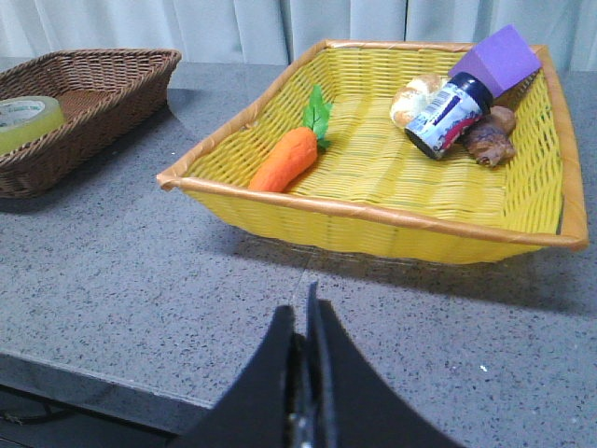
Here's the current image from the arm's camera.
**Need to know the nearer one: the toy carrot near (287, 157) or the point at (557, 396).**
the point at (557, 396)

**Need to know the nearer one: the yellow basket near (373, 217) or the purple block near (494, 58).**
the yellow basket

**Need to know the nearer one: the point at (345, 26) or the point at (108, 157).**
the point at (108, 157)

**Need to know the nearer one: the point at (540, 338) or the point at (71, 125).**
the point at (540, 338)

**Need to know the nearer one: the point at (122, 255) or the point at (80, 21).**
the point at (122, 255)

